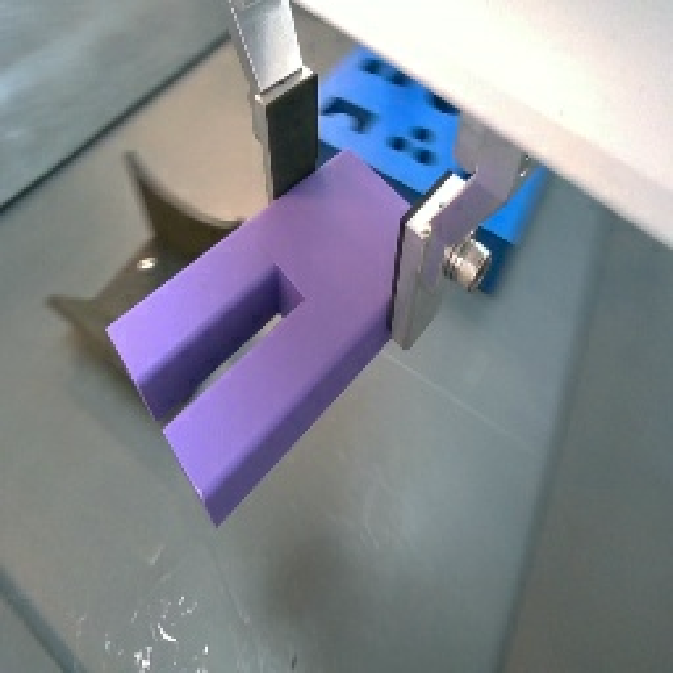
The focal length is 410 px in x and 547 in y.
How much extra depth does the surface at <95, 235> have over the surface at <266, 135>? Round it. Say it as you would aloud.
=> Twenty-seven centimetres
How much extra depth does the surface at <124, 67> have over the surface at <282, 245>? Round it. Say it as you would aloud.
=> Thirty-five centimetres
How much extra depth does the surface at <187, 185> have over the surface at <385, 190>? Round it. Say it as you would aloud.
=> Twenty-nine centimetres
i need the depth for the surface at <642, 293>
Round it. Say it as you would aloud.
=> Thirty-two centimetres
